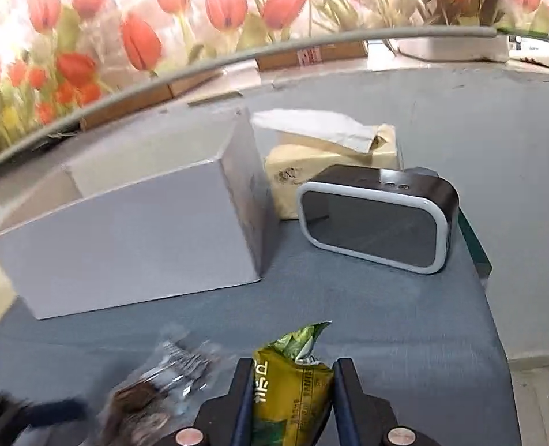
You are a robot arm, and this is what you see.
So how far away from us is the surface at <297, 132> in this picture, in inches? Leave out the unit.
13.3

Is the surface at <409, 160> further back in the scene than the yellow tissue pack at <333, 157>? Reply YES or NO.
YES

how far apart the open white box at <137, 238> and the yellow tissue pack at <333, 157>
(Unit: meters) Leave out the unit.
0.196

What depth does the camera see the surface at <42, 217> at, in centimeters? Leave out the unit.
27.6

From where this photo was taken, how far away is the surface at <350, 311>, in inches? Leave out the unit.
10.2

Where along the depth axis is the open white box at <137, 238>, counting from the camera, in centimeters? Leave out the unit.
29.0

